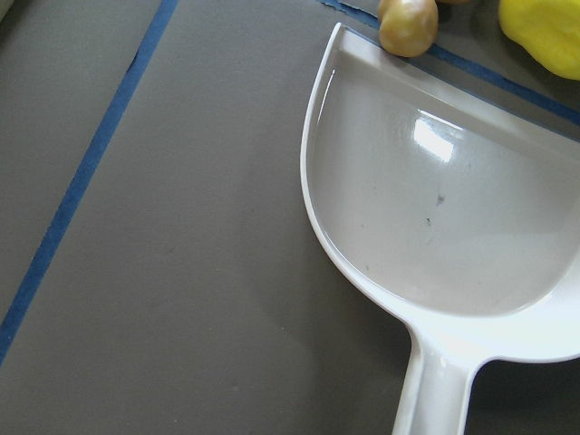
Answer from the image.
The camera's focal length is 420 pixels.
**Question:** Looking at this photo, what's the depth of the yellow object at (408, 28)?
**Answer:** 26.7 cm.

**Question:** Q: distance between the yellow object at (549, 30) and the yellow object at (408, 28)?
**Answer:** 9.4 cm.

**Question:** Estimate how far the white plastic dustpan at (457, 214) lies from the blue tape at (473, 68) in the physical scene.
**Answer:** 10.6 cm.

